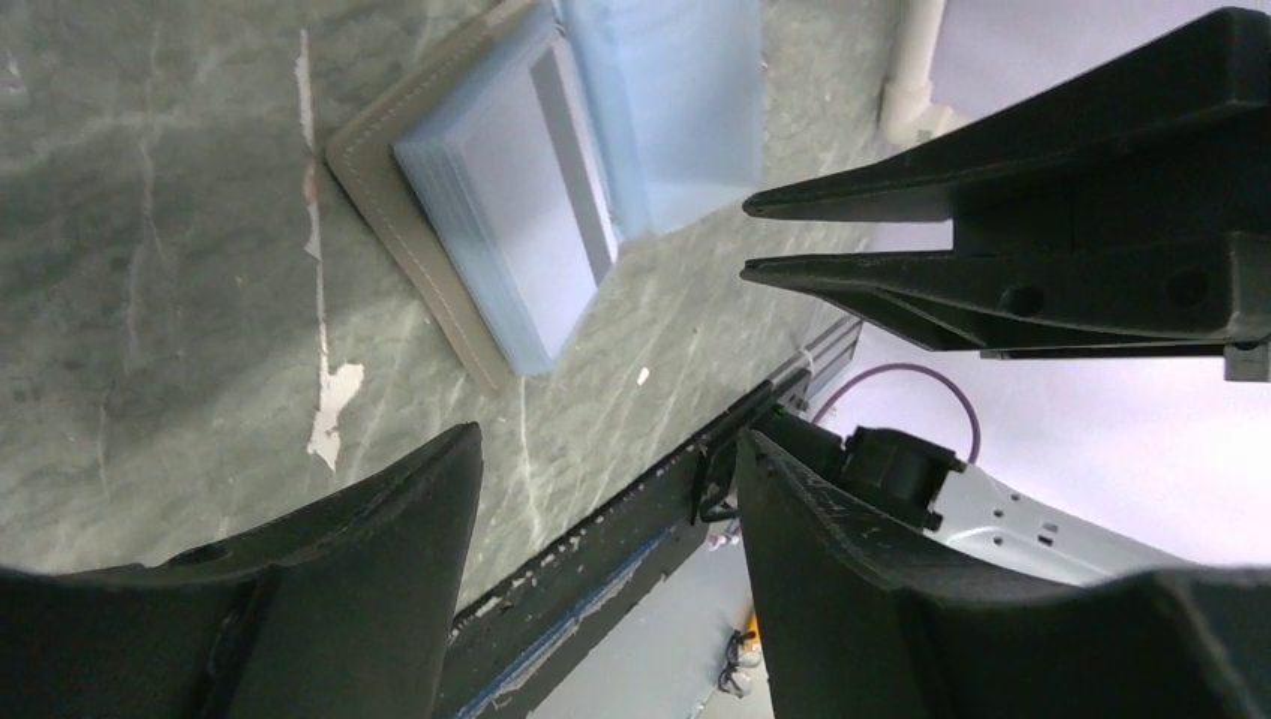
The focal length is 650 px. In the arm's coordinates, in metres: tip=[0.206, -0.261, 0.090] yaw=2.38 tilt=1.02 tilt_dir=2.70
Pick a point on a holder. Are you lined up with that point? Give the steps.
Holder: pixel (405, 225)
Going straight down, the gripper lands at: (382, 335)
Offset right in the picture ≈ 0.009 m
Offset up in the picture ≈ 0.033 m
Picture right, in the arm's axes = (cos(yaw), sin(yaw)) = (cos(2.38), sin(2.38)) = (-0.724, 0.690)
Picture up, in the arm's axes = (-sin(yaw), cos(yaw)) = (-0.690, -0.724)
Move = offset right × picture right + offset up × picture up = 0.009 × (-0.724, 0.690) + 0.033 × (-0.690, -0.724) = (-0.029, -0.018) m
Target = tip + move = (0.206, -0.261) + (-0.029, -0.018) = (0.177, -0.279) m
Length of the move = √((-0.029)² + (-0.018)²) = 0.034 m
Lined up (within 0.02 m)? 0.034 ≥ 0.02, so no
